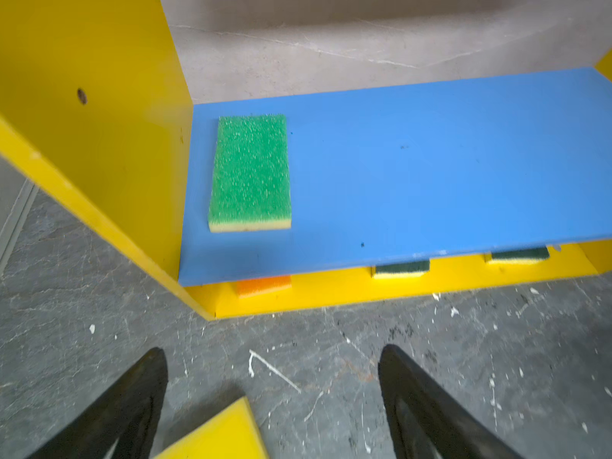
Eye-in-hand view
After mirroring the image horizontally, which of the two has the smaller x coordinate, the scourer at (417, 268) or the green sponge at (251, 196)?
[A] the green sponge
[B] the scourer
[B] the scourer
Of the orange sponge at (251, 287) and the green sponge at (251, 196), is the green sponge at (251, 196) the one that isn't nearer the camera?
[A] no
[B] yes
[A] no
Would the scourer need a longer hook than the green sponge at (251, 196) to pull it in to the camera?
[A] yes
[B] no
[A] yes
After a pan to centre the scourer that stops halfway, on which side of centre does the scourer remain, left or right?
[A] right
[B] left
[A] right
Ranking the objects by how close they appear to the image's bottom edge, closest first, does the scourer rank above the green sponge at (251, 196)?
[A] no
[B] yes
[B] yes
